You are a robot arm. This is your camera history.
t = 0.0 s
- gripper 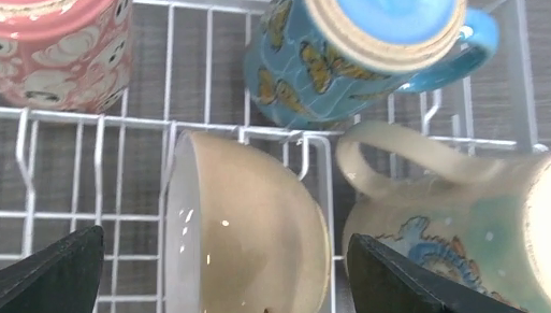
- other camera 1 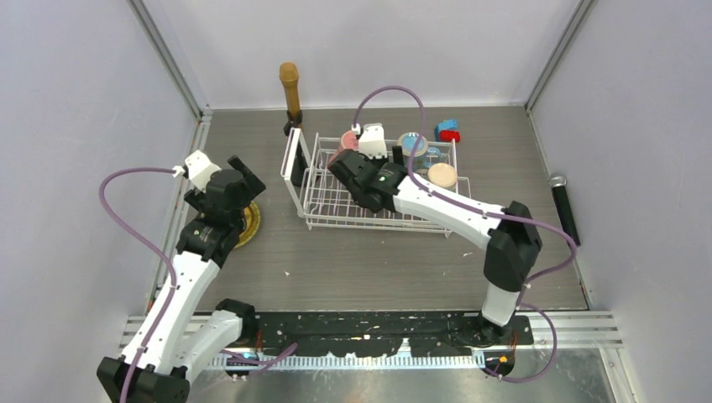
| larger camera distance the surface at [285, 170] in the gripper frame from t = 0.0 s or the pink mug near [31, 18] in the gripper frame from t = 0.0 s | surface at [285, 170] in the gripper frame from t = 0.0 s |
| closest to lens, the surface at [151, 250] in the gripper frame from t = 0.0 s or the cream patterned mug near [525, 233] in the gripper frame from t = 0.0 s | cream patterned mug near [525, 233] in the gripper frame from t = 0.0 s |
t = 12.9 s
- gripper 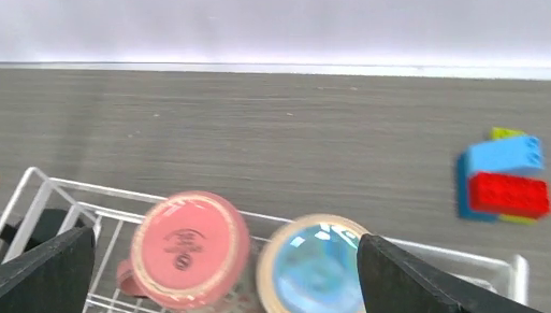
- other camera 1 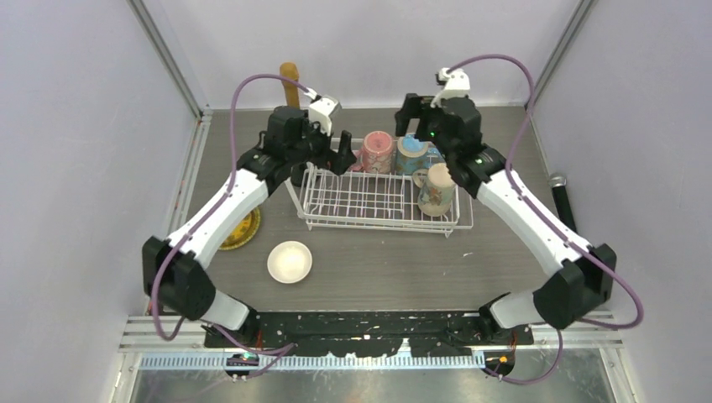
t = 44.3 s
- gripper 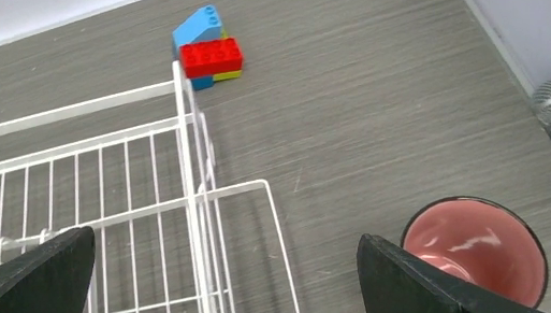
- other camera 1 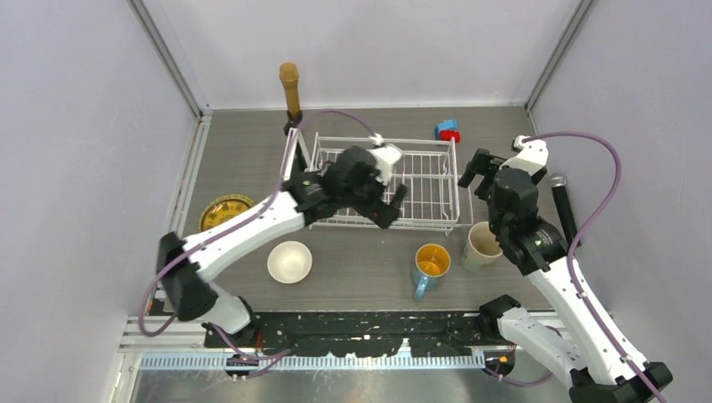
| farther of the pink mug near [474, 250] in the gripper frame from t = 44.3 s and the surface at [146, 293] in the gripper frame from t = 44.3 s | surface at [146, 293] in the gripper frame from t = 44.3 s |
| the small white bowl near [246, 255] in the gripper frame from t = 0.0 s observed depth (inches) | 6.4 |
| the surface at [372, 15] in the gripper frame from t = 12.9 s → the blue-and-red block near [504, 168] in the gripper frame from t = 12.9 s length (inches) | 8.3 |
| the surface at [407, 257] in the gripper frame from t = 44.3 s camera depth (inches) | 4.7 |
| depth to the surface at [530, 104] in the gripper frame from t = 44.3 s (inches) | 19.1 |
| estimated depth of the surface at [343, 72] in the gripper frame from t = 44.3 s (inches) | 20.6 |
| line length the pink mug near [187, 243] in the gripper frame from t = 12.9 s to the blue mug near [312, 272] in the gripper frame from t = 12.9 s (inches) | 3.5 |
